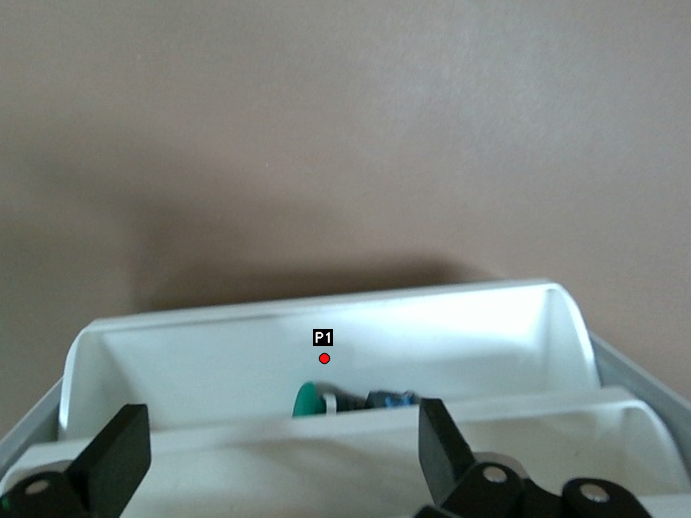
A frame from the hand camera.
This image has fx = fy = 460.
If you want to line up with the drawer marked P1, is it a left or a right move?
right

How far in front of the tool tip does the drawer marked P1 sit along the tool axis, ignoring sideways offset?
0.080 meters

